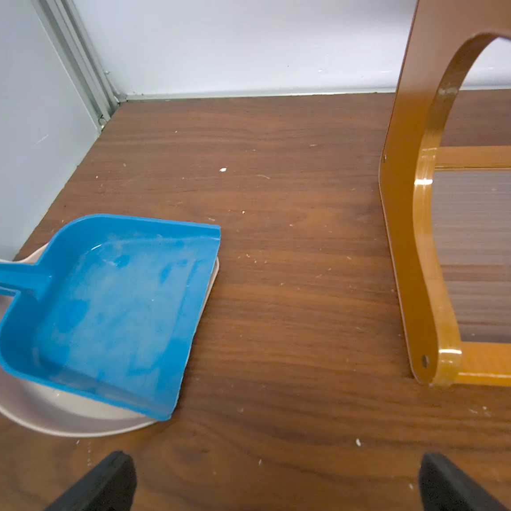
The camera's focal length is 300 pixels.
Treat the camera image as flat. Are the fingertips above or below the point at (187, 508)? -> above
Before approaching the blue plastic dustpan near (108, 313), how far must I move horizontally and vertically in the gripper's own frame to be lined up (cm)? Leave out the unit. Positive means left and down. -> (11.4, 2.2)
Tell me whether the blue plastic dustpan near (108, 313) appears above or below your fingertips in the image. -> above
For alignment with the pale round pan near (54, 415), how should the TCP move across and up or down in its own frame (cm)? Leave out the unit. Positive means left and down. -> (12.5, 5.2)
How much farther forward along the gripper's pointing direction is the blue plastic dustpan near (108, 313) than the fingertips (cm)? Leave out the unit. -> 11.5
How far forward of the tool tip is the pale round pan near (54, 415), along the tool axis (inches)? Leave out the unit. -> 2.3
